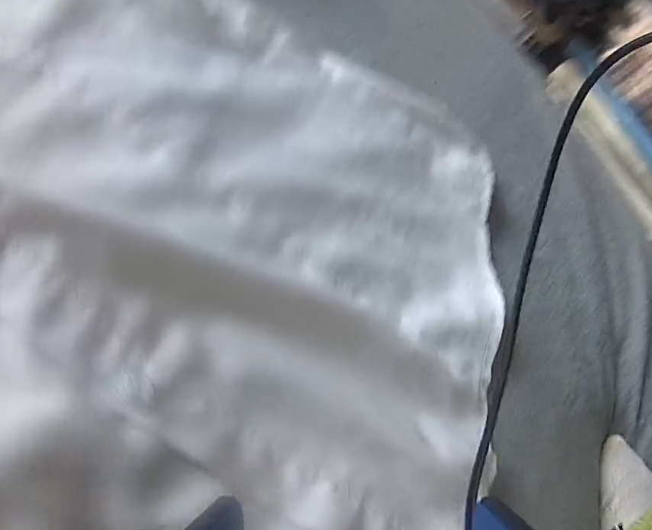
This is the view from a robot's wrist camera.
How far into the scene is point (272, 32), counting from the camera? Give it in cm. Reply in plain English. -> Point (272, 32) is at a depth of 30.1cm.
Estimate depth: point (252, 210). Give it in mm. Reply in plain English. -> From the lens, point (252, 210) is about 231mm away.
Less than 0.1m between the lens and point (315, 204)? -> No.
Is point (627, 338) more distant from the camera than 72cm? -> No.
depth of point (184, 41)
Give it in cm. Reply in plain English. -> The range from the camera to point (184, 41) is 25.8cm.
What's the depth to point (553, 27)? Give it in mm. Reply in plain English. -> The estimated depth of point (553, 27) from the camera is 532mm.
